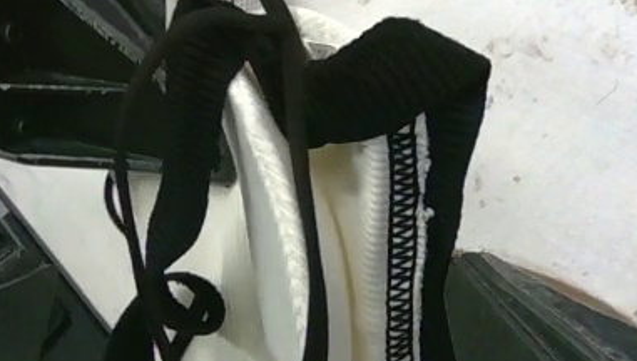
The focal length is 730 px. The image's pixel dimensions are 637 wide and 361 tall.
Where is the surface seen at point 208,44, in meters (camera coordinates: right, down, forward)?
(-0.023, -0.028, 0.147)

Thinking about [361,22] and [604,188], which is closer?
[604,188]

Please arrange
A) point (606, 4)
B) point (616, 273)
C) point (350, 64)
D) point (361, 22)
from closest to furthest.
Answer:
point (350, 64), point (616, 273), point (606, 4), point (361, 22)

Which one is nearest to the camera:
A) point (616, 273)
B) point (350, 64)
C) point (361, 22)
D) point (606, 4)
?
point (350, 64)

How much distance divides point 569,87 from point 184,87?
321 mm

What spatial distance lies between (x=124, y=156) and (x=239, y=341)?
67 mm

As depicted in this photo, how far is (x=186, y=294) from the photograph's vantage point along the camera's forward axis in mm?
191

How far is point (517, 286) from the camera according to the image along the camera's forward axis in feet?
0.387

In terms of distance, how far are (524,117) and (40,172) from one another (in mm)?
377

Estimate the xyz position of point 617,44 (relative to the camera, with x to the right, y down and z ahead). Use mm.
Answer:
(168, -77, 422)

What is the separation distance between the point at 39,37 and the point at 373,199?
0.419ft

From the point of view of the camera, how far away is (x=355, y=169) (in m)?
0.142

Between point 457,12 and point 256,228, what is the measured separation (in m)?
0.369

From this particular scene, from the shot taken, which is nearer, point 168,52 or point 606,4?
point 168,52

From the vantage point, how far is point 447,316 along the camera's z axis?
0.492 feet

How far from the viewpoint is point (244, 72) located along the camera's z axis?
150 millimetres

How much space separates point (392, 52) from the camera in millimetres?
132

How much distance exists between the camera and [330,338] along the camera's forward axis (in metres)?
0.143

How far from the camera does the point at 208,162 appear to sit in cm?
15.9

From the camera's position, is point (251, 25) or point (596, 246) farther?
point (596, 246)

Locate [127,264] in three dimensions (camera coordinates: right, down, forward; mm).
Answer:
(-131, 58, 490)

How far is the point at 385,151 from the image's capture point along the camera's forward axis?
0.137 meters

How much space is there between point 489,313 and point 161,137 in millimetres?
113
